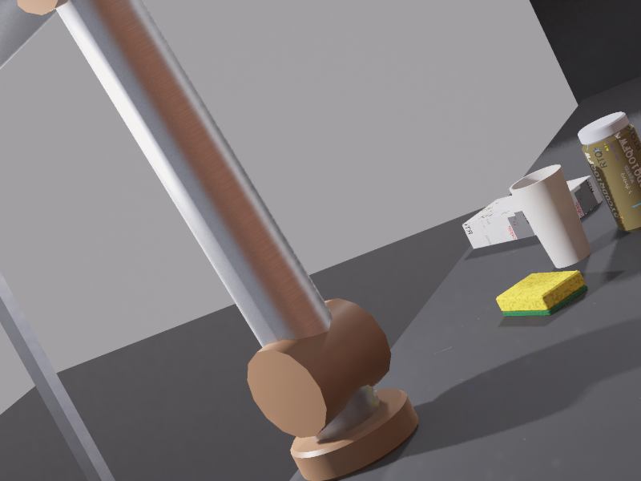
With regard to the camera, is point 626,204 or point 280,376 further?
point 626,204

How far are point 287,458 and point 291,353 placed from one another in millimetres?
3276

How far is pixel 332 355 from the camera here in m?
1.474

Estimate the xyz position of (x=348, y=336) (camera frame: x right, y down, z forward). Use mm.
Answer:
(28, 95, 1495)

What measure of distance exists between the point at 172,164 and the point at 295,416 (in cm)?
27.6

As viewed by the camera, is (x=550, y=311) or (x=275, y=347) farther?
(x=550, y=311)

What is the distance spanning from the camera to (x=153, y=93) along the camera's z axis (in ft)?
4.781

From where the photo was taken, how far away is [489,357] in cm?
162.3

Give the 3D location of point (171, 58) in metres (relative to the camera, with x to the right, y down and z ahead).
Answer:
(-0.145, -0.178, 1.476)

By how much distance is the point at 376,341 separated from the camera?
4.965 ft

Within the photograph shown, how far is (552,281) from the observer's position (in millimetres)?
1688

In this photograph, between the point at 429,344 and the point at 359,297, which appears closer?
the point at 429,344

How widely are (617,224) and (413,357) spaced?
0.993 ft

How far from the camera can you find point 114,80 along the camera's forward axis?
57.62 inches

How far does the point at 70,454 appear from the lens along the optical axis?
20.057 ft

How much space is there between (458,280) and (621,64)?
3.110 ft

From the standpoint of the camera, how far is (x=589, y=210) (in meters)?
2.014
